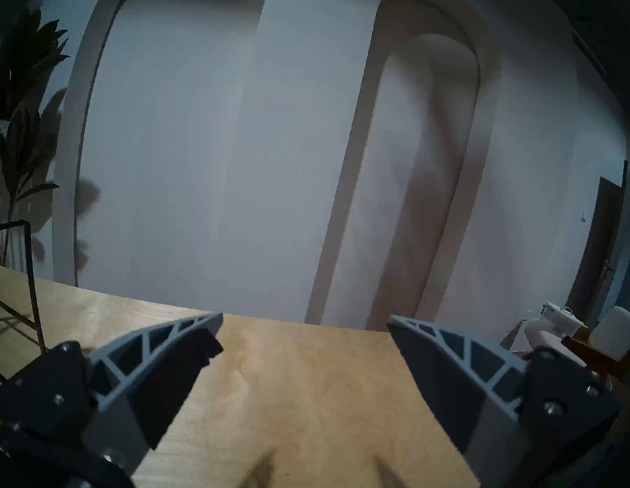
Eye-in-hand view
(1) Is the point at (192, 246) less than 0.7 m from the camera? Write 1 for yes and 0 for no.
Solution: 0
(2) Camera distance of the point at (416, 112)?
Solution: approx. 1.36 m
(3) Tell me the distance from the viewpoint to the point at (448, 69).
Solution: approx. 1.33 m
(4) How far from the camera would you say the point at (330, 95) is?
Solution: approx. 1.07 m
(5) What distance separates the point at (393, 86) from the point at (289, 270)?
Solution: approx. 1.13 m
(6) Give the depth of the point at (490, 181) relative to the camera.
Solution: approx. 1.34 m
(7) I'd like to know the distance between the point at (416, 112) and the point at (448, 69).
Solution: approx. 0.35 m
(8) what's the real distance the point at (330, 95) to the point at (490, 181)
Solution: approx. 1.00 m
